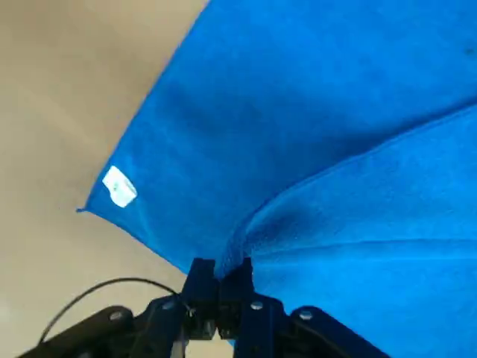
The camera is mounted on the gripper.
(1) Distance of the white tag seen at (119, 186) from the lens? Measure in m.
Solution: The white tag seen at (119, 186) sits about 0.267 m away.
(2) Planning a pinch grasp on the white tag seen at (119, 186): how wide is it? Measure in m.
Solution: Probably around 0.033 m.
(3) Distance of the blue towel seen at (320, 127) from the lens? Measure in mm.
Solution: About 216 mm.
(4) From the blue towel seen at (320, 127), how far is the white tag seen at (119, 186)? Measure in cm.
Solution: 18.5 cm or so.
